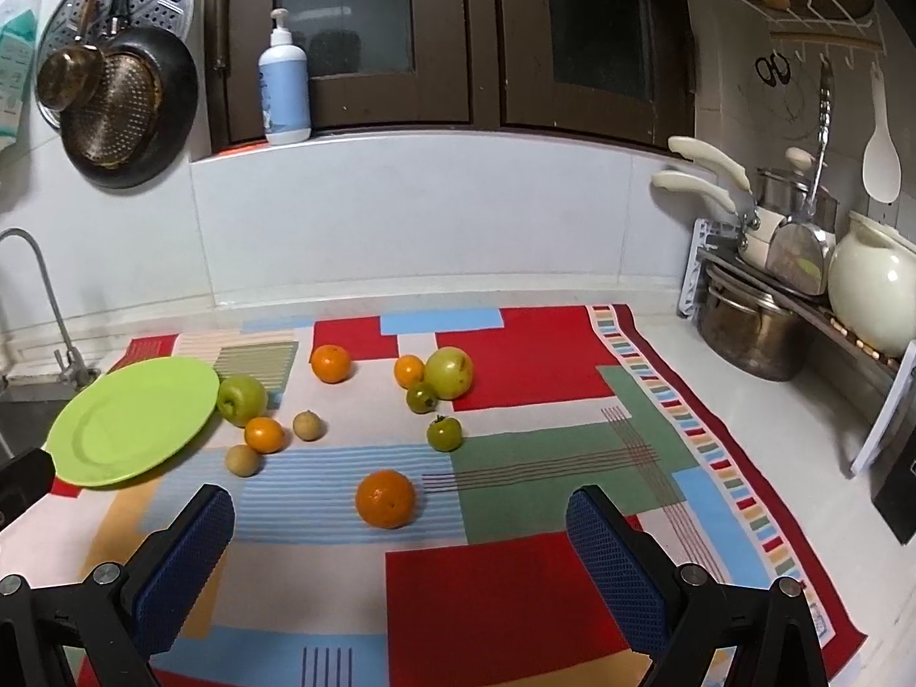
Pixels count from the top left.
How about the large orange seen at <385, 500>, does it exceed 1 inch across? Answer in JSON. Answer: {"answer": true}
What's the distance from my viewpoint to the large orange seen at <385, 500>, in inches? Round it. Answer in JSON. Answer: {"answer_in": 10}
